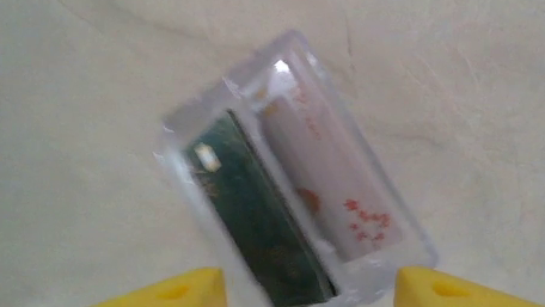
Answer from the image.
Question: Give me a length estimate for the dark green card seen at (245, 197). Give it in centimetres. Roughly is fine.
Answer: 8 cm

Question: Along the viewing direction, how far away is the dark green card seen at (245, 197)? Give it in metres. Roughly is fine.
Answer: 0.19 m

